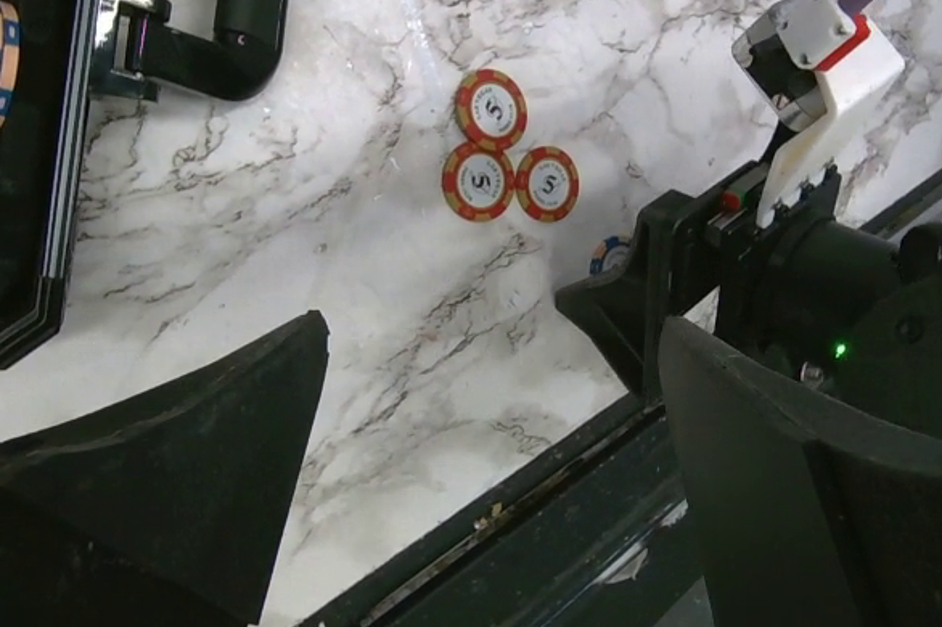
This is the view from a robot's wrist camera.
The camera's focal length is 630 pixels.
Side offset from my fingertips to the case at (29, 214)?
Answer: Left 13.5 centimetres.
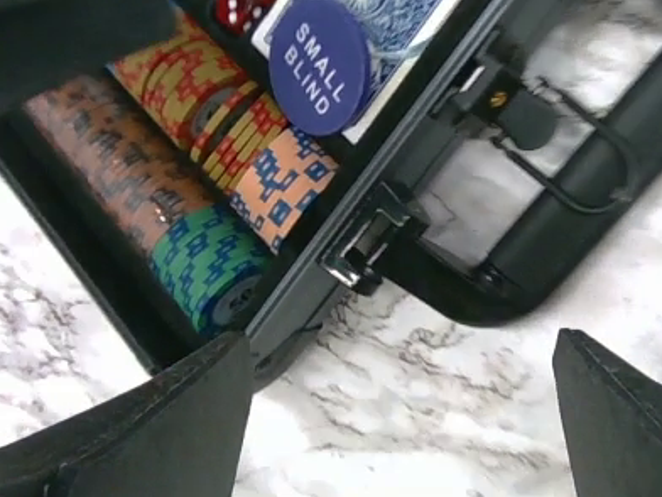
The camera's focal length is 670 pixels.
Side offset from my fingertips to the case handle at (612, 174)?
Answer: Right 6.4 centimetres.
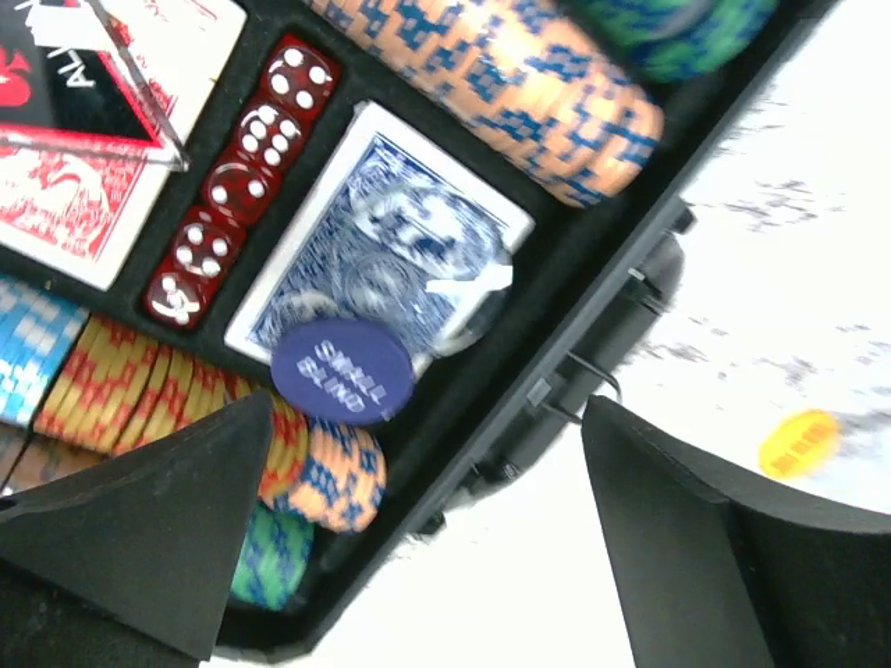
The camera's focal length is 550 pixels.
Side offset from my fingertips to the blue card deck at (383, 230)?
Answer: Left 1.4 centimetres.
